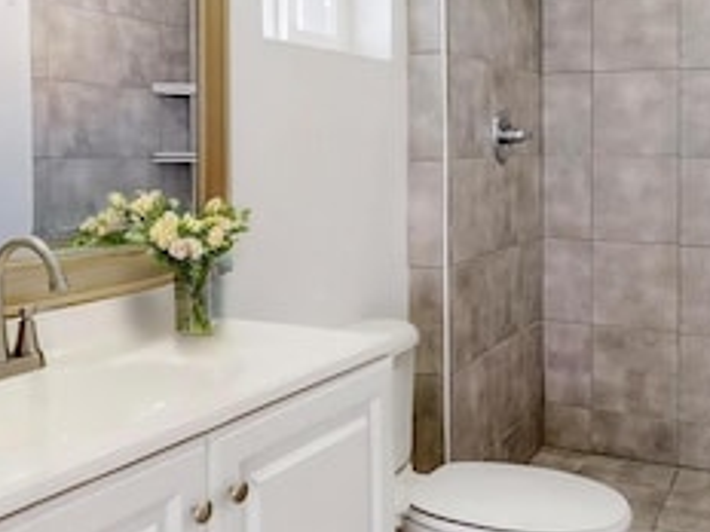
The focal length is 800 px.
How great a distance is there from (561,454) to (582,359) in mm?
356

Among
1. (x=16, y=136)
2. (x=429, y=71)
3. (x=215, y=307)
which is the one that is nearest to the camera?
(x=16, y=136)

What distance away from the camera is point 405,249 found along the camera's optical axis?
2.40m

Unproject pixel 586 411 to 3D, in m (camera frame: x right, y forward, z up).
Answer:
(0.87, 2.98, -0.54)

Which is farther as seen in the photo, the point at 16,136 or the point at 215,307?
the point at 215,307

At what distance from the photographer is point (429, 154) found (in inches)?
91.9

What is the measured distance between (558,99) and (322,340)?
1.73 m

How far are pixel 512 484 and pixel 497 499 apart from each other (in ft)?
0.32

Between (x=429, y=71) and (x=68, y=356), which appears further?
(x=429, y=71)

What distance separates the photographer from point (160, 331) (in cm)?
173

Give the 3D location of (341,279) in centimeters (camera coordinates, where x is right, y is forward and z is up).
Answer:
(-1, 214, -3)

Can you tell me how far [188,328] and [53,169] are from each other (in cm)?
37

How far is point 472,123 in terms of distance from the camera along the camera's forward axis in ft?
8.05

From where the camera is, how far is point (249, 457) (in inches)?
48.7

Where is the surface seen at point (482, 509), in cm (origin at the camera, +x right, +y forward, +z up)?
(31, 190, -54)

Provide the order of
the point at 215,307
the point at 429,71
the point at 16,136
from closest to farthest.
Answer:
the point at 16,136
the point at 215,307
the point at 429,71

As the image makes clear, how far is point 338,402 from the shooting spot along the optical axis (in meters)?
1.39

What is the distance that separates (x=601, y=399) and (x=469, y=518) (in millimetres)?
1245

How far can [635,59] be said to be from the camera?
268 centimetres

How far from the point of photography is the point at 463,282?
245cm

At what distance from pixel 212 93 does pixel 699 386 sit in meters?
1.96

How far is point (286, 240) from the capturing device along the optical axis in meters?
1.97
